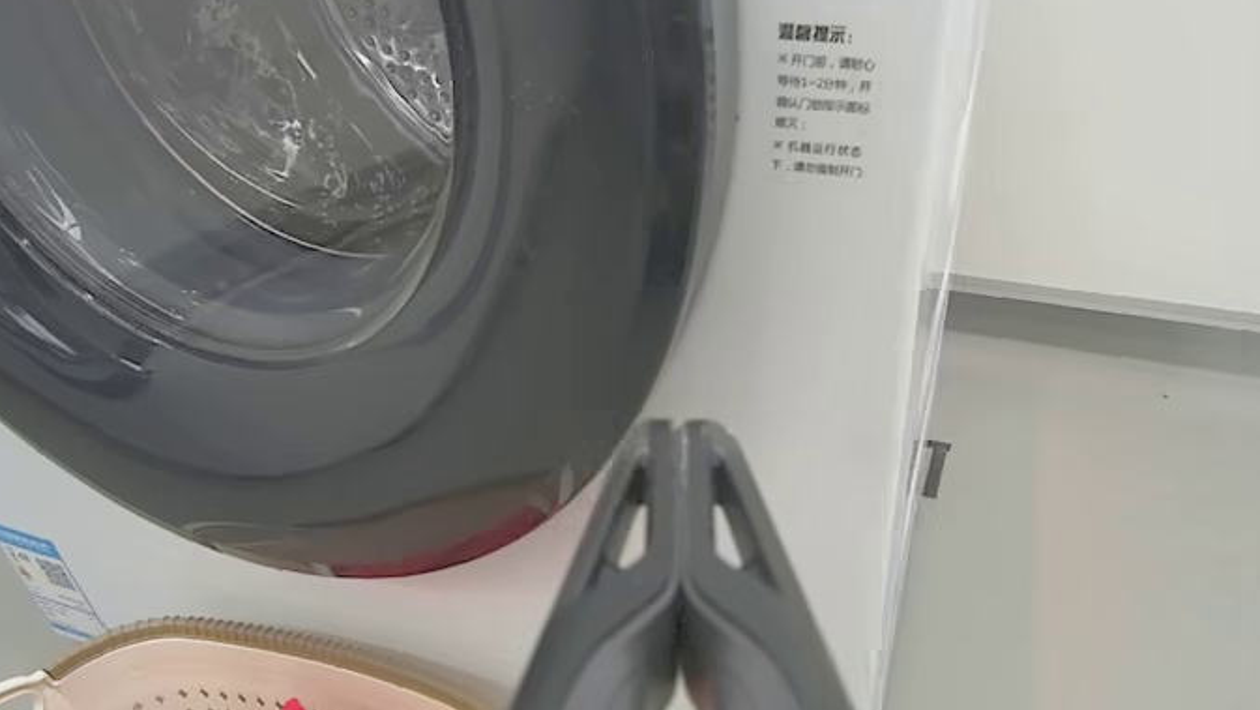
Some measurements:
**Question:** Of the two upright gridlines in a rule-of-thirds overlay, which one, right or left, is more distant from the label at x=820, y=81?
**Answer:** left

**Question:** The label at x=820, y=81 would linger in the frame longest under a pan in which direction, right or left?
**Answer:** right

